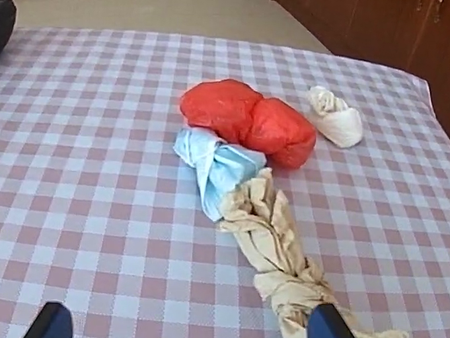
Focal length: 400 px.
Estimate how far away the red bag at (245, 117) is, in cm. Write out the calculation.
Physical size ≈ 10.5 cm
Endpoints: (189, 90), (313, 150)
Apparent size = sqrt((313 - 189)^2 + (150 - 90)^2) = 138 px
Distance = focal length * physical size / apparent size = 400 * 10.5 / 138 = 30.4 cm
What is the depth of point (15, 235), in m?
0.253
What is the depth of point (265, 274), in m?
0.226
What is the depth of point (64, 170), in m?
0.299
